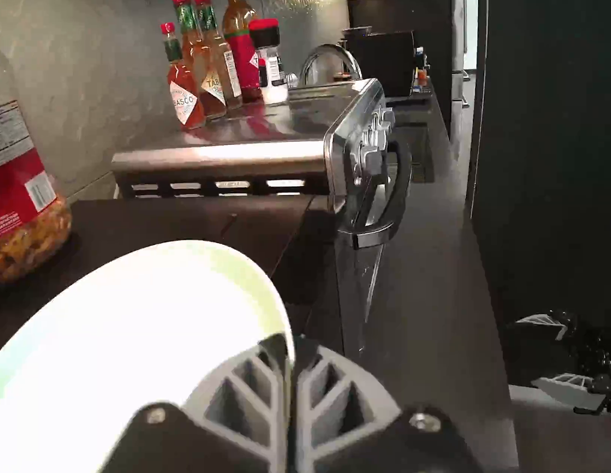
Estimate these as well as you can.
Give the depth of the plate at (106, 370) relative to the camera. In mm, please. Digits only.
180
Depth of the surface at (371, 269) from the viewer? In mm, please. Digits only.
612
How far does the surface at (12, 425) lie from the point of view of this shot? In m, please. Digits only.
0.154
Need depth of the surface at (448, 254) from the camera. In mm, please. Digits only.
769
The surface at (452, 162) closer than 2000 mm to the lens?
yep
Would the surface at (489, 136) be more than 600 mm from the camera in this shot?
yep
